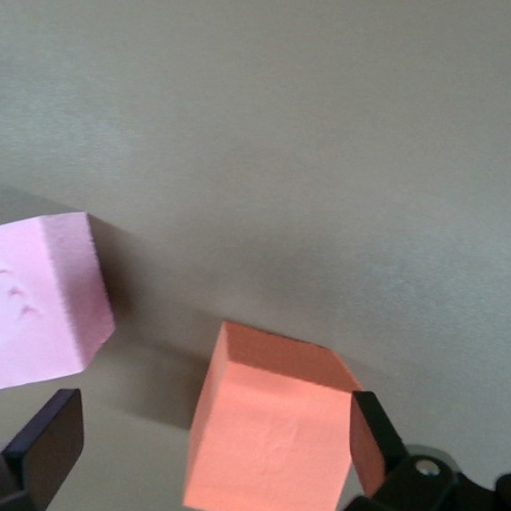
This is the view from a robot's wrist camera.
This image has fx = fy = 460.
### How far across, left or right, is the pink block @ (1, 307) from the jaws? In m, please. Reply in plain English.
My estimate is 0.078 meters to the left.

